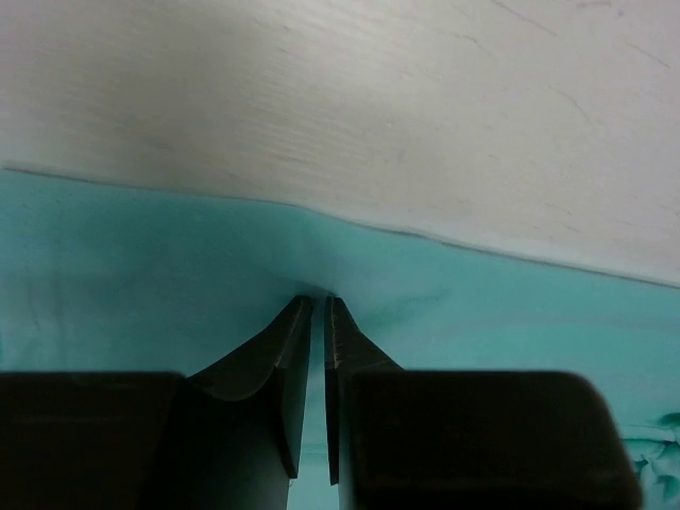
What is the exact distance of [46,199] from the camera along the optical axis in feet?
0.361

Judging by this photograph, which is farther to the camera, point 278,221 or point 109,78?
point 278,221

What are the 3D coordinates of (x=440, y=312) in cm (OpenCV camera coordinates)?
(4.3, 2.1, 16.5)

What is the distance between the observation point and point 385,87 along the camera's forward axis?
11.4 centimetres

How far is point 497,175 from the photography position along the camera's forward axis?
138 mm

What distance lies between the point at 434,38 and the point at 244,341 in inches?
4.45

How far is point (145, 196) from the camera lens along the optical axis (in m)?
0.116

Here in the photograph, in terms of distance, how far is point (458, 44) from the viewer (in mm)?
111

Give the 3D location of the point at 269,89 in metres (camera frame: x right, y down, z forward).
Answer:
(-0.016, -0.044, 0.107)

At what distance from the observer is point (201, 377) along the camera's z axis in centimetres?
7.7

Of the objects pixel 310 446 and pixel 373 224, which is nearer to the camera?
pixel 373 224

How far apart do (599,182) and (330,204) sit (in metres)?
0.099

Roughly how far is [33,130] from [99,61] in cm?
2.4

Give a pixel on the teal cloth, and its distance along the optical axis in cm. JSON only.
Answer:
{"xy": [510, 308], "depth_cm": 17.4}

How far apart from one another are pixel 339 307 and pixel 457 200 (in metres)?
0.054

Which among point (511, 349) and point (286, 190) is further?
point (511, 349)

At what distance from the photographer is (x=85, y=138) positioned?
104mm

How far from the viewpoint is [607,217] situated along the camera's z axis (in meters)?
0.159
